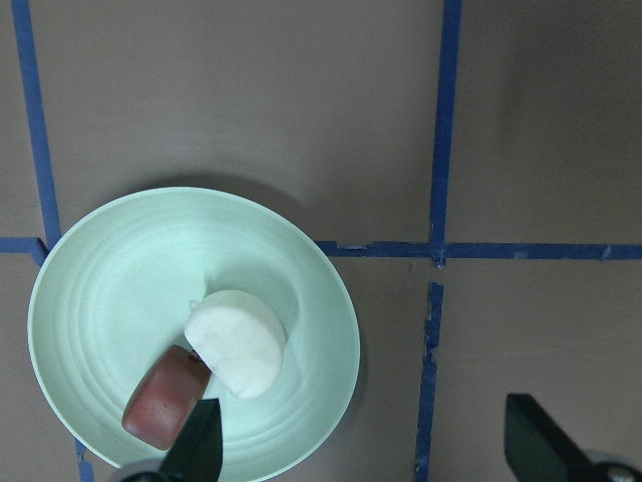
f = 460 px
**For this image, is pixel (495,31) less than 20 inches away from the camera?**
Yes

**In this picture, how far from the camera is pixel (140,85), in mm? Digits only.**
267

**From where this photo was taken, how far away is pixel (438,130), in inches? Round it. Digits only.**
11

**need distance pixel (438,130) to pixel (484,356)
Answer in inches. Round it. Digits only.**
6

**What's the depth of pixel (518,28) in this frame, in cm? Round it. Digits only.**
26

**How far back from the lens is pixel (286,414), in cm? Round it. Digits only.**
31

